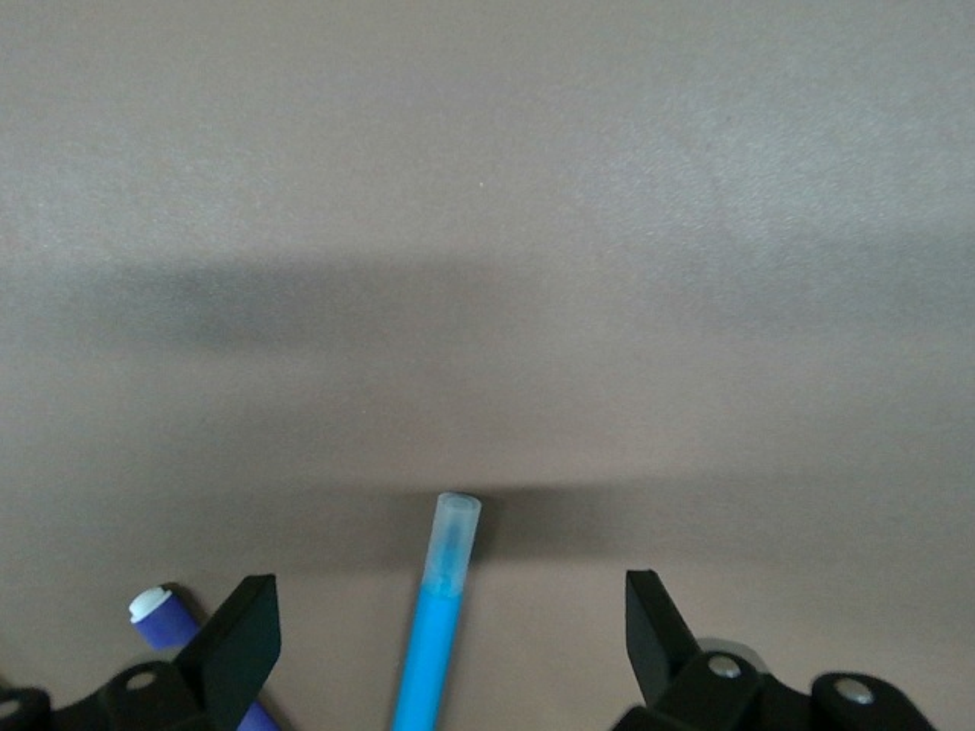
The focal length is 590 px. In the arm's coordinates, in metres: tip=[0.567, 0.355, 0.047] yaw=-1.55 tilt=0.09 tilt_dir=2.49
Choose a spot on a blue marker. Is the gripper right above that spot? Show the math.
Blue marker: pixel (454, 518)
Where the gripper would land: (466, 514)
Offset right in the picture ≈ -0.004 m
Offset up in the picture ≈ -0.001 m
Picture right, in the arm's axes = (cos(yaw), sin(yaw)) = (cos(-1.55), sin(-1.55)) = (0.021, -1.000)
Picture up, in the arm's axes = (-sin(yaw), cos(yaw)) = (1.000, 0.021)
Move = offset right × picture right + offset up × picture up = -0.004 × (0.021, -1.000) + (-0.001) × (1.000, 0.021) = (-0.001, 0.004) m
Goal = tip + move = (0.567, 0.355) + (-0.001, 0.004) = (0.566, 0.359) m
Distance to move = √((-0.001)² + 0.004²) = 0.004 m
Lined up (within 0.02 m)? 0.004 < 0.02, so yes
